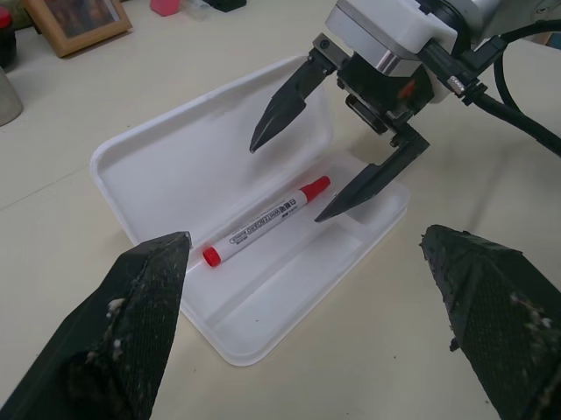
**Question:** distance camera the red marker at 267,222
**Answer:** 0.269 metres from the camera.

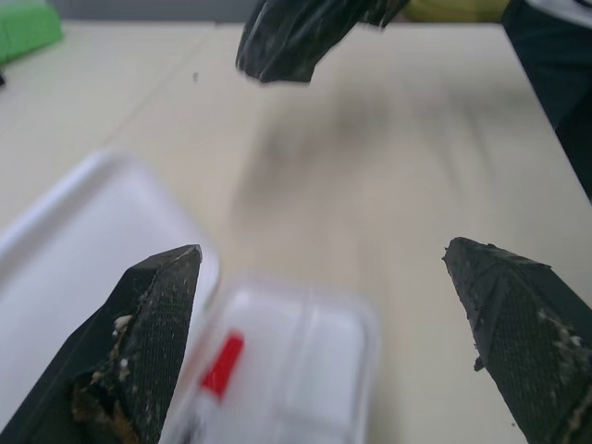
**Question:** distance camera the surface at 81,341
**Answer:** 0.061 metres from the camera.

